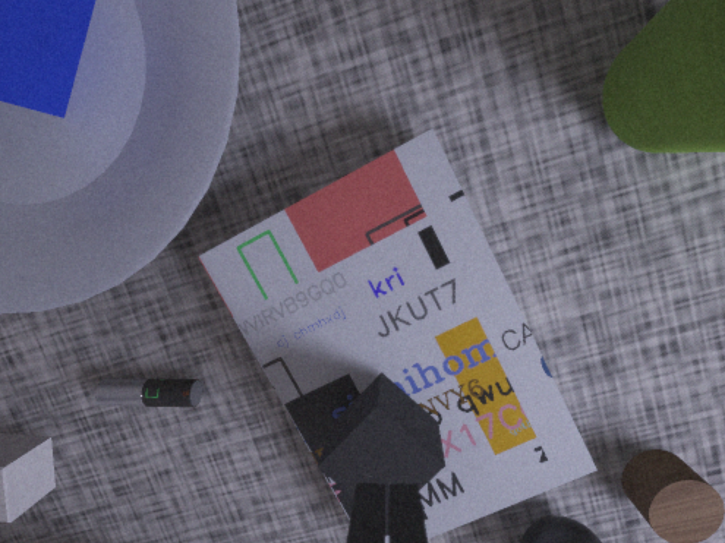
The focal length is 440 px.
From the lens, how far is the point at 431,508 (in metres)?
0.209

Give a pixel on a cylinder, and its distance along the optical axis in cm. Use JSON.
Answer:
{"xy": [673, 496], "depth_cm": 19.3}

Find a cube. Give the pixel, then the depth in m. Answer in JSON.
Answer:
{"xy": [383, 441], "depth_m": 0.168}

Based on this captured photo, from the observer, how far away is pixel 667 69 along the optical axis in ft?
0.456

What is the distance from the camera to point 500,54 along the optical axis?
199mm

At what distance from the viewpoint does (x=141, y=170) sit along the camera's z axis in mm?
212

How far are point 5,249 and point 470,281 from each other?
22.6 centimetres

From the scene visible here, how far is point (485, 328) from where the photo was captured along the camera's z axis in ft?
0.637

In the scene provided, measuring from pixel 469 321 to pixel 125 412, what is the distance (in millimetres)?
192

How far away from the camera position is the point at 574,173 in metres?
0.203

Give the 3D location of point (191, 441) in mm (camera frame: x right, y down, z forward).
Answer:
(-94, 93, 240)

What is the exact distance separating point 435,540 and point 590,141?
0.724 ft

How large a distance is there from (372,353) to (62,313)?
168mm

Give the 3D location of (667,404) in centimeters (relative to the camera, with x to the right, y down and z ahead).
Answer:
(15.3, 6.7, 21.4)

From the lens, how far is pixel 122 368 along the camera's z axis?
23.7cm

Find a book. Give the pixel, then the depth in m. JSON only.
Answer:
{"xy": [406, 319], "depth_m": 0.197}

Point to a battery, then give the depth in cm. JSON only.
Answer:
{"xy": [148, 392], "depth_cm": 22.3}

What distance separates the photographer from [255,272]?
0.200 meters
